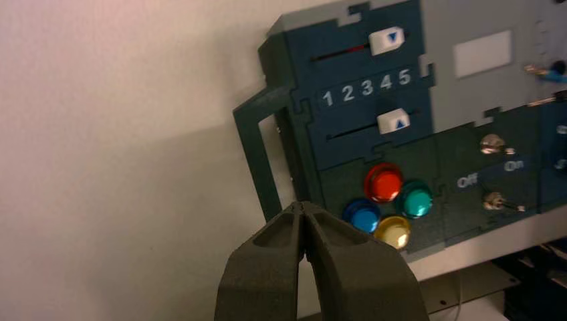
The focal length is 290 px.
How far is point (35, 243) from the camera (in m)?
0.28
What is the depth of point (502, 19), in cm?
21.9
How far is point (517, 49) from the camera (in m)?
0.23
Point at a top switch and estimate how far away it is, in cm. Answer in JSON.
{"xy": [386, 39], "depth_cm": 19.1}
